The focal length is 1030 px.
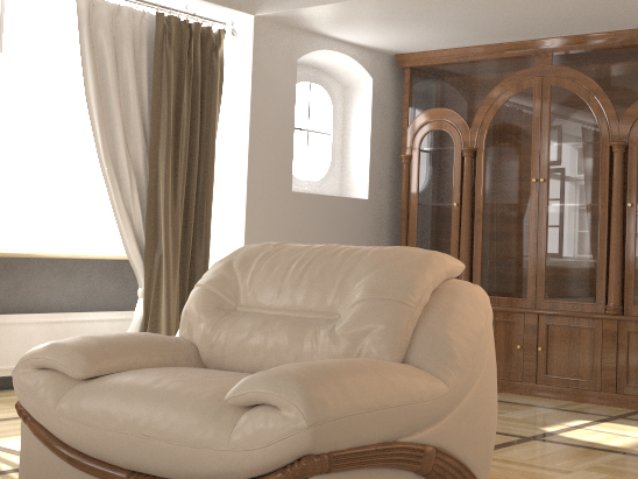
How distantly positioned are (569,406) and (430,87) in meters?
2.43

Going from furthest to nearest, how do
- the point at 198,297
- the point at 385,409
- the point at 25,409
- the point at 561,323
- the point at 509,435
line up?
1. the point at 561,323
2. the point at 509,435
3. the point at 198,297
4. the point at 25,409
5. the point at 385,409

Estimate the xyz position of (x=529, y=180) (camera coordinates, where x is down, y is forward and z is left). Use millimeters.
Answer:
(-388, 6681, -1374)

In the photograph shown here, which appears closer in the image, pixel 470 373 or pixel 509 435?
pixel 470 373

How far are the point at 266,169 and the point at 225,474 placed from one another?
12.5 feet

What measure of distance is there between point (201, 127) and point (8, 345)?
1.67 m

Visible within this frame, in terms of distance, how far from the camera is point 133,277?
22.4 ft

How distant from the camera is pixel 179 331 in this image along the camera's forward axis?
12.3 feet

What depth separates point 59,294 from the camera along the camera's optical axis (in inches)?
252

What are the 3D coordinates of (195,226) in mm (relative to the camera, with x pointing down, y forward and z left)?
(-78, 6183, 734)

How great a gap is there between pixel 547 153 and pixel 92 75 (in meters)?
2.89

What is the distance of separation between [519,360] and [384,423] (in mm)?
3960

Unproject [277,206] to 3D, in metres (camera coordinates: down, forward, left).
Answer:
(-0.21, 6.54, 0.26)

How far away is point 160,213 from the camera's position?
5934 mm

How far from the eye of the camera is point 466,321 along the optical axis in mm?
3262

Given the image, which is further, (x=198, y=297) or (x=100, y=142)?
(x=100, y=142)

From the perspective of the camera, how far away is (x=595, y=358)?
6.30m

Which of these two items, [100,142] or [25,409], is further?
[100,142]

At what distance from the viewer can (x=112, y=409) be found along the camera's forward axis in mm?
3091

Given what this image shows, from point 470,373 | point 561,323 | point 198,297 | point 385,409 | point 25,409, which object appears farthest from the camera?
point 561,323

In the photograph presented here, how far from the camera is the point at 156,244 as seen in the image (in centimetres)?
593

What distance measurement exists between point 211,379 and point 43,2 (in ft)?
12.8

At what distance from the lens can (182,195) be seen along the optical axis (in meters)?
6.12
